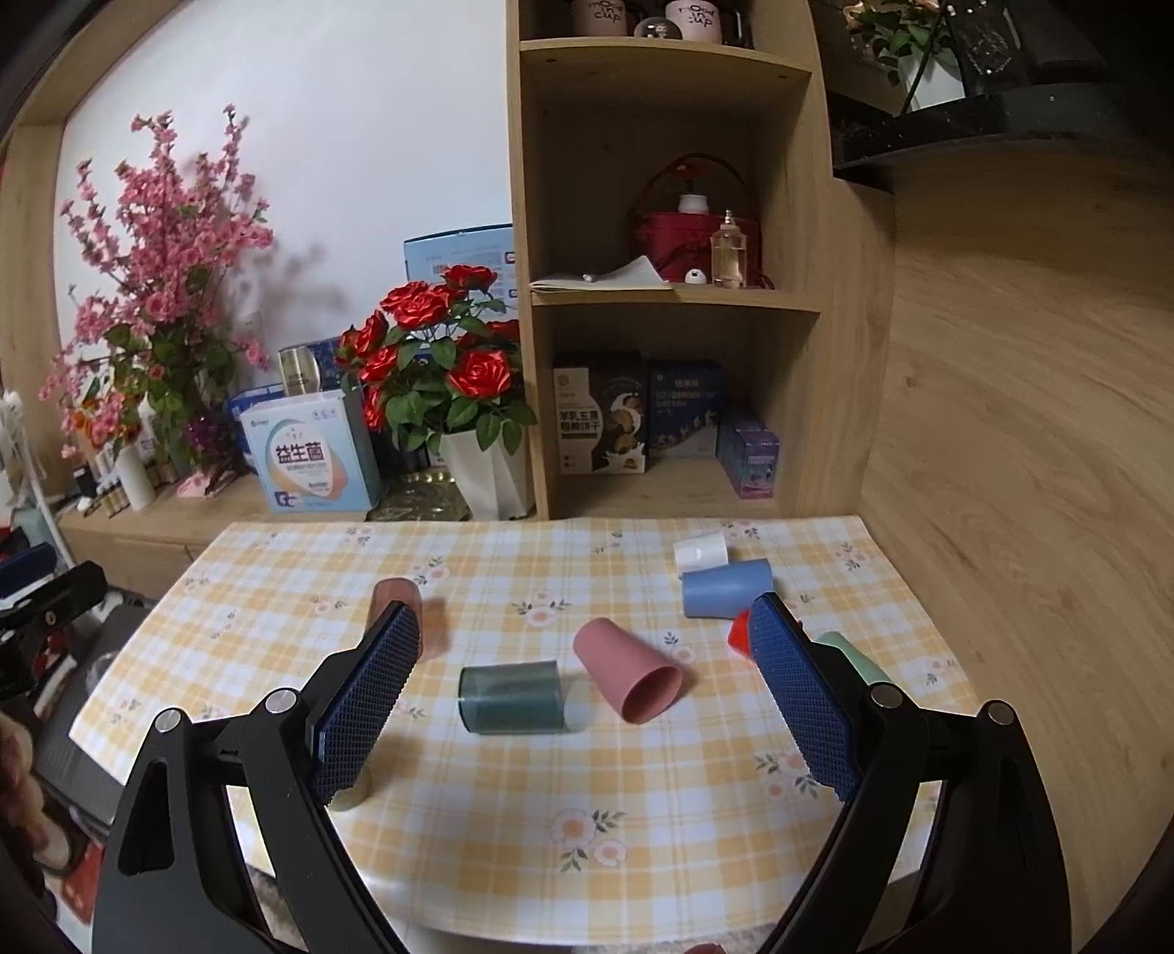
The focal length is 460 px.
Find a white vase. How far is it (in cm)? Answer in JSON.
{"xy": [491, 478], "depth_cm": 70.7}
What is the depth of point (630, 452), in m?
0.888
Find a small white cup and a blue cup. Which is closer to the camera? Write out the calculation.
Small white cup: at (703, 551), depth ≈ 55.8 cm
Blue cup: at (723, 591), depth ≈ 48.8 cm
Compare the depths: 48.8 < 55.8
Closer to the camera: blue cup
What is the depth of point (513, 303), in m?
0.820
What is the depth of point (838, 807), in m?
0.280
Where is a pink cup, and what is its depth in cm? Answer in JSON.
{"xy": [637, 680], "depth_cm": 36.7}
